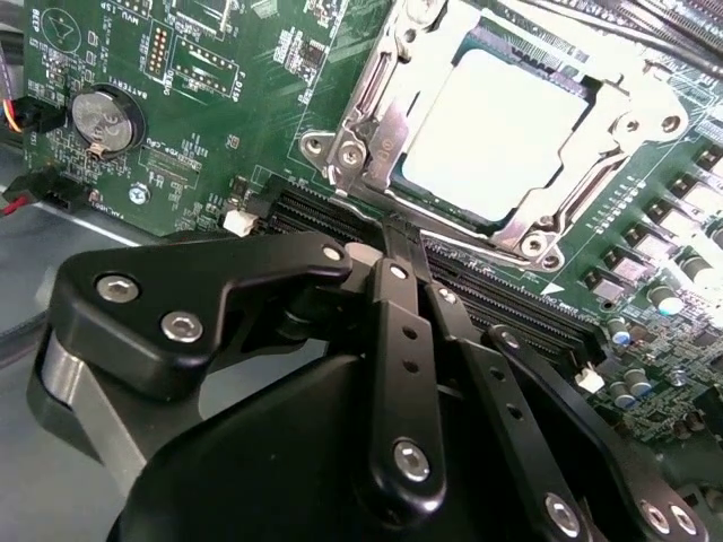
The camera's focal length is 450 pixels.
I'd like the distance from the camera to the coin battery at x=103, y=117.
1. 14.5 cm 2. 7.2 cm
1.
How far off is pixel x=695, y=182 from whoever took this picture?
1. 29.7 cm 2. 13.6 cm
2.
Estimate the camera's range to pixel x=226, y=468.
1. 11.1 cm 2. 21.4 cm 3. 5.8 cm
3.
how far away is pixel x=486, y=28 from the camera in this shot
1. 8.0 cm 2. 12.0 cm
2.
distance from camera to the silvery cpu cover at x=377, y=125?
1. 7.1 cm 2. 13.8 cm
2.
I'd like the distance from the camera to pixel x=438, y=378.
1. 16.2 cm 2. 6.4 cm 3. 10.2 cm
3.
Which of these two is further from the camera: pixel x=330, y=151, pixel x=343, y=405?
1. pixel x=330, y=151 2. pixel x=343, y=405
1.
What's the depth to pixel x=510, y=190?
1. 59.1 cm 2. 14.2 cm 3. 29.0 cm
2.
